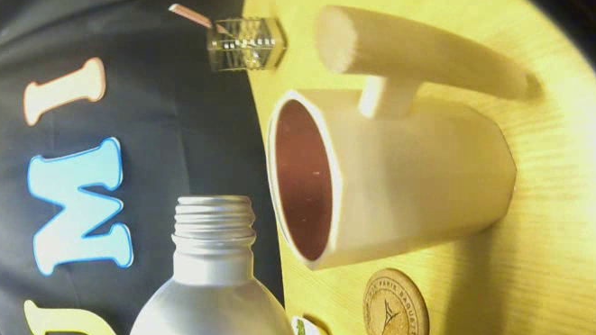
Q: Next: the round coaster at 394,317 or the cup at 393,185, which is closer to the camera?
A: the cup
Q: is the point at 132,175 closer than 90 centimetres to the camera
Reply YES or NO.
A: YES
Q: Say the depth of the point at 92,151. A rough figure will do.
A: 60 centimetres
